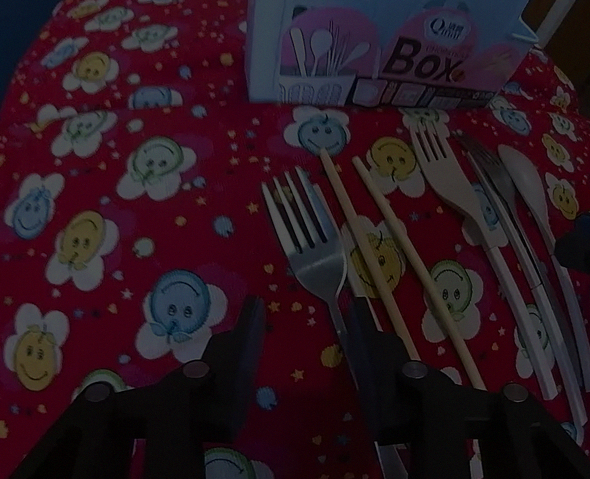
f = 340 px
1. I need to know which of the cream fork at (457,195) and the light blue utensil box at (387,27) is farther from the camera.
the cream fork
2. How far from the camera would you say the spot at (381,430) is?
6.3 cm
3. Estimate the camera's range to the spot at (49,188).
14.0 cm
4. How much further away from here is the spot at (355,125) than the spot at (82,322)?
5.8 cm
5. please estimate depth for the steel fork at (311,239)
14.5 cm
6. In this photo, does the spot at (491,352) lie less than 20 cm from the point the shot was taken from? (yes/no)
yes
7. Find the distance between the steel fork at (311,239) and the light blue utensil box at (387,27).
11.1 cm
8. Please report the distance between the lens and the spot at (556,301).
14.4 cm
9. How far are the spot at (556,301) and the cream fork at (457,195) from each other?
8.6 cm
